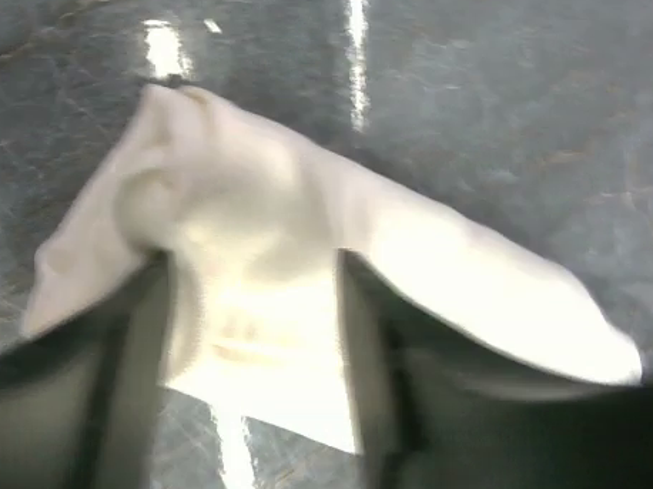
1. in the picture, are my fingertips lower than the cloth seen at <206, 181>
yes
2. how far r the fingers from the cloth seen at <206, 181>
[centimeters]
2.8 centimeters
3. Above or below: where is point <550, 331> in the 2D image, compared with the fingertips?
below
